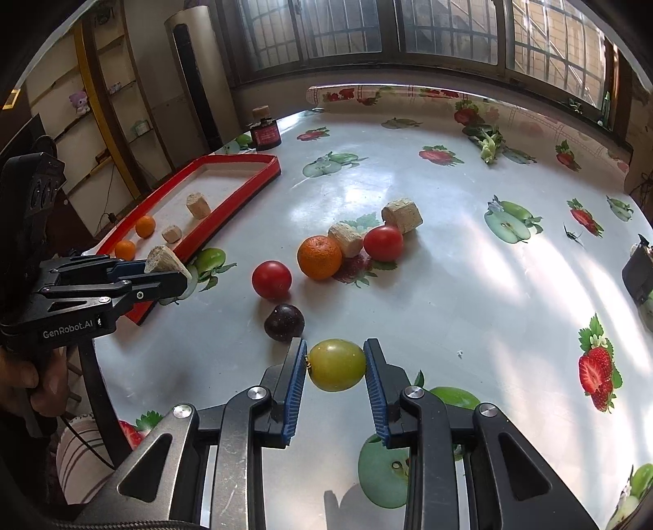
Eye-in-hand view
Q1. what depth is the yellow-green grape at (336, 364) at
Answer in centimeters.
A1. 10.5 centimetres

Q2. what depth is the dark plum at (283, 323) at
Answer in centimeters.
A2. 16.8 centimetres

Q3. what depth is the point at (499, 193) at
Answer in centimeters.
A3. 27.0 centimetres

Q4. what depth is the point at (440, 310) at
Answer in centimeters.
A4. 18.1 centimetres

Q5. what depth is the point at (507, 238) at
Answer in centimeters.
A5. 21.9 centimetres

